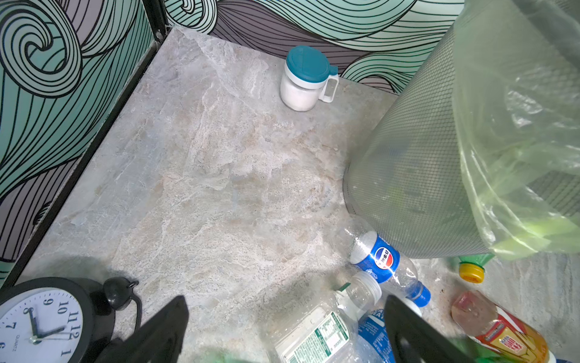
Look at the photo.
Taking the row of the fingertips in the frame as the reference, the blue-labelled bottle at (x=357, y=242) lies above it.
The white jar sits 0.370 meters from the camera.
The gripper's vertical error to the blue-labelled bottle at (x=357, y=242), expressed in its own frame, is 0.107 meters down.
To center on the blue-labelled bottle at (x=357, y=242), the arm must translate right.
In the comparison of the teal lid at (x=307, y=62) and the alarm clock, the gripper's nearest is the alarm clock.
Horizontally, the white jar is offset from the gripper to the right.
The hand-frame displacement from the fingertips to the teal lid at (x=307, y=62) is 0.044 meters right, 0.111 meters up and 0.366 meters forward.
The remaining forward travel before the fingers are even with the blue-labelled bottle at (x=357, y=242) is 0.161 meters.
